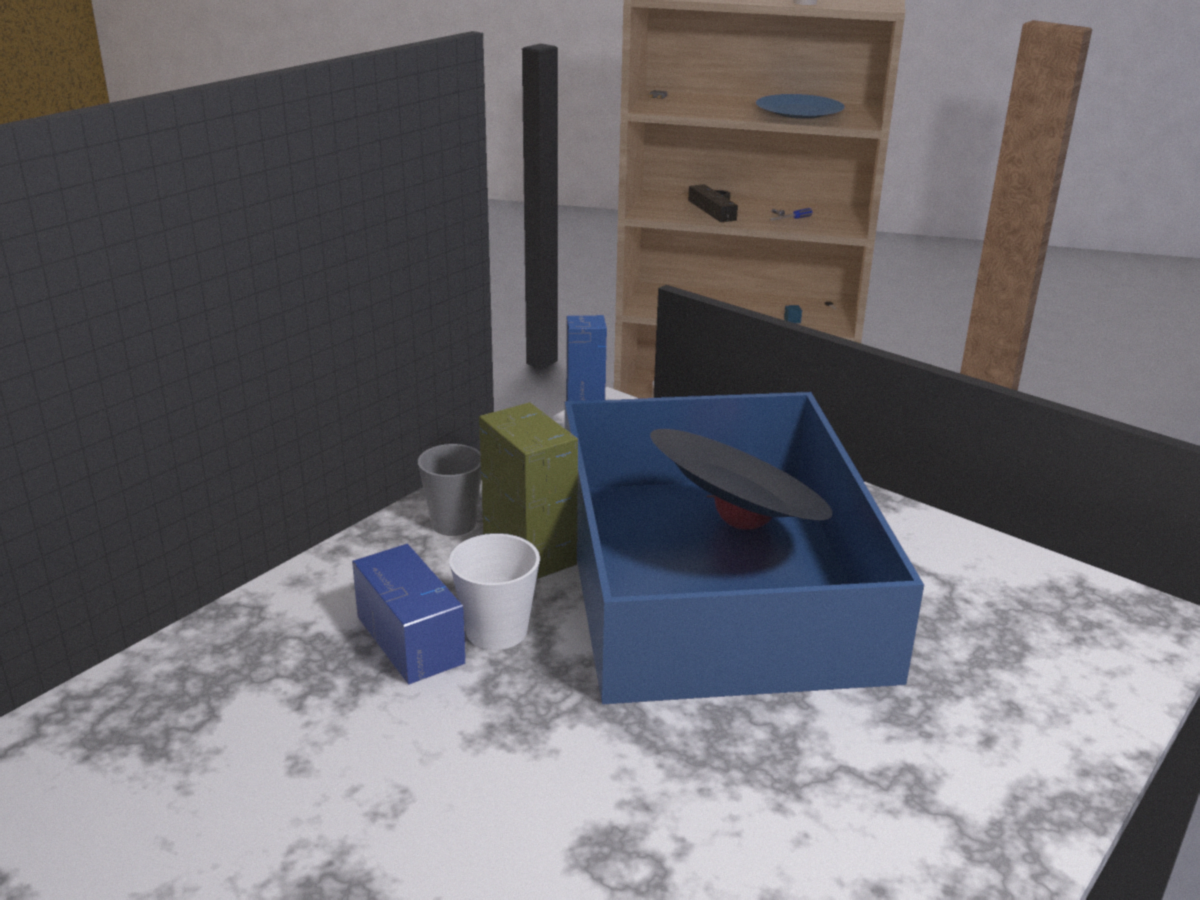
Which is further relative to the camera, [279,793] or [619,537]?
[619,537]

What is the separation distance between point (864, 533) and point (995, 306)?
6.739 ft

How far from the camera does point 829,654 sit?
1.161 m

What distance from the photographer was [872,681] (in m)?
1.184

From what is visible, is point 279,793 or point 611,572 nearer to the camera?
point 279,793

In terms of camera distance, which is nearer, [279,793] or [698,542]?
[279,793]

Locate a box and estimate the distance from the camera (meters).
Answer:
[409, 613], 1.159 meters

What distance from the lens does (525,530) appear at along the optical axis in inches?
51.05

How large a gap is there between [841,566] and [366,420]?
0.723 meters

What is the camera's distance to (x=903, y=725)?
3.744ft

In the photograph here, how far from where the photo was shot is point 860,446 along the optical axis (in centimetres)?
167.6

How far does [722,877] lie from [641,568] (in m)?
0.430

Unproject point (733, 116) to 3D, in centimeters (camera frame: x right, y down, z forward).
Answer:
(31.5, -78.6, 287.0)

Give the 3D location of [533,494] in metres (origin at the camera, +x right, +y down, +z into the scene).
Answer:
(-0.070, 0.047, 1.279)

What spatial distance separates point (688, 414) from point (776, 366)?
29.6cm

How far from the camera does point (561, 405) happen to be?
10.782 feet

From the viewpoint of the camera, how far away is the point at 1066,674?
3.969 ft

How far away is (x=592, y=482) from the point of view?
4.913ft
